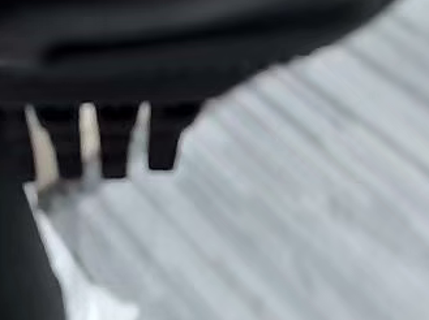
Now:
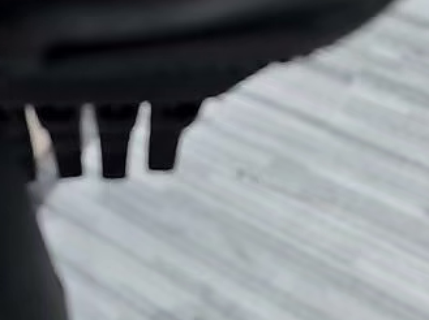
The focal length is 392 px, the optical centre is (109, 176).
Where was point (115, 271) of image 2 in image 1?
[170, 244]
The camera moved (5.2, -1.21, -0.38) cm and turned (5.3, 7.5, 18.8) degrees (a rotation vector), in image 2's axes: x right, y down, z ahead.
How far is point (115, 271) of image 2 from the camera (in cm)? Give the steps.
In image 1: (170, 244)
Lens distortion: small
Corrected for the turn = (170, 244) rotated by (-5.3, -7.5, -18.8) degrees = (144, 265)
Parallax in x = 144 − 115 = 29 px
Pixels from centre = 144 − 109 = 35 px
Depth = (focal length × move right − pixels from centre × move ahead) ÷ parallax = (392 × 5.2 − 35 × (-0.38)) ÷ 29 = (2038.4 − (-13.3)) ÷ 29 = 2051.7 ÷ 29 = 70.7 cm
